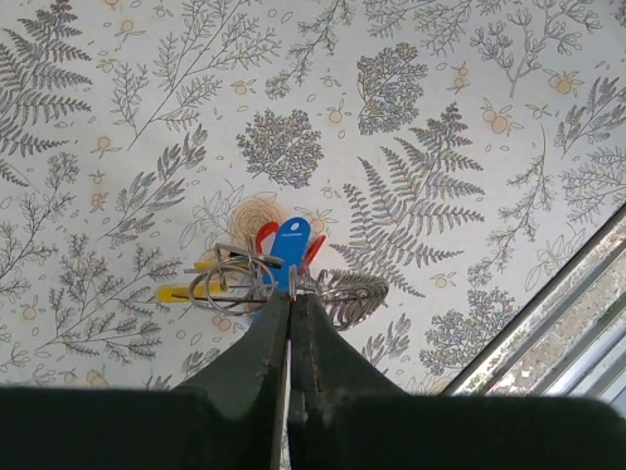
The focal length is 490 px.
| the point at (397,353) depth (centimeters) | 35.5 |
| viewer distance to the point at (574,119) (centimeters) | 36.9 |
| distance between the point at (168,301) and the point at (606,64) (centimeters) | 37.0 |
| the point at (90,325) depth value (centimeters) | 34.5 |
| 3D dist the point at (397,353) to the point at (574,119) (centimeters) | 21.9 |
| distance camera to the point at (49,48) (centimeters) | 35.3 |
